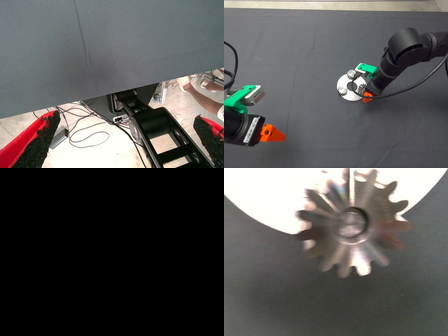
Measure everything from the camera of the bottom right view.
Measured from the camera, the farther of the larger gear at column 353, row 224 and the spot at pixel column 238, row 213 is the spot at pixel column 238, row 213.
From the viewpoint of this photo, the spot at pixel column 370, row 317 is 177 millimeters away.
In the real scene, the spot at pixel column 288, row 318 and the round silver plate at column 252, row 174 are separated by 95 millimeters, point to point.
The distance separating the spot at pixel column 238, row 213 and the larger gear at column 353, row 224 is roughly 69 millimeters.
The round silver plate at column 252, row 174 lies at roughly 128 millimeters from the camera.
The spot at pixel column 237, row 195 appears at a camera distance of 131 millimeters.
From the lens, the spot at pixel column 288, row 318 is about 171 millimeters away.
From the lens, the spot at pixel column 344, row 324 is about 177 millimeters away.
